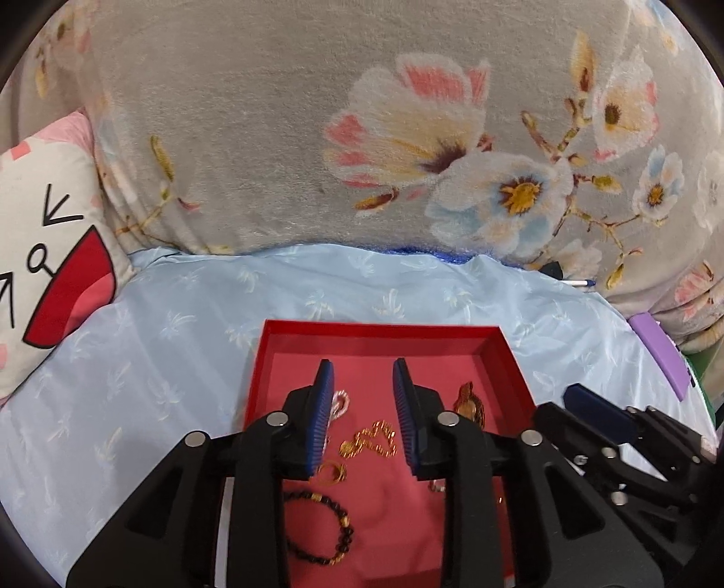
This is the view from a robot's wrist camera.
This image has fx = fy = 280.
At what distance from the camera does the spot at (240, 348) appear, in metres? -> 0.261 metres
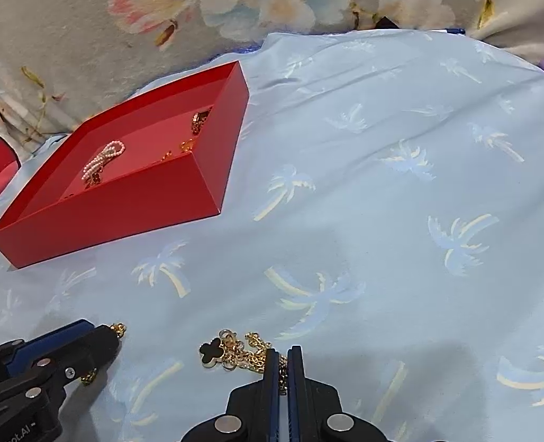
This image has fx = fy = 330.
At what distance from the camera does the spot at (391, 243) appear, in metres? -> 0.160 metres
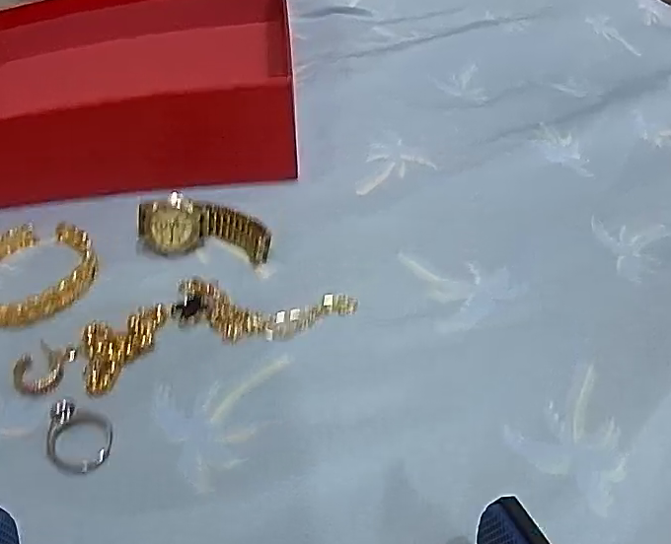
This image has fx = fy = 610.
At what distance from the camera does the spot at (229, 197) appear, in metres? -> 0.263 metres
